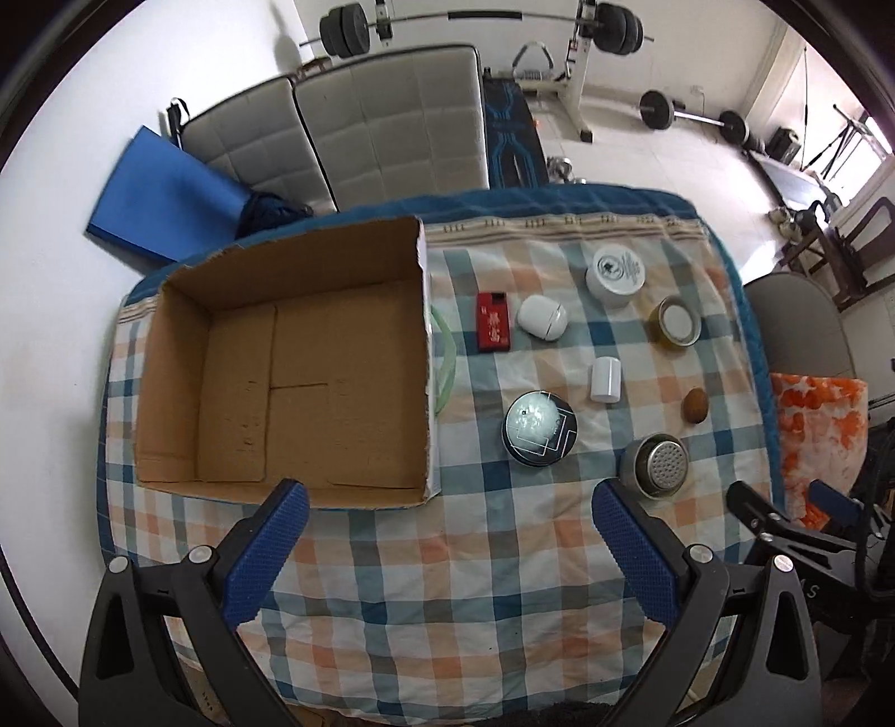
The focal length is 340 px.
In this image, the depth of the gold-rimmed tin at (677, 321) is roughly 35.4 cm.
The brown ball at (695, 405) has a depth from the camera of 32.6 cm.
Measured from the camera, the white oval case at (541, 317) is 36.5 cm away.
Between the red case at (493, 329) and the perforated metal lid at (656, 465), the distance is 22.8 cm.
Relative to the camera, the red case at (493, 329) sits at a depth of 37.6 cm.
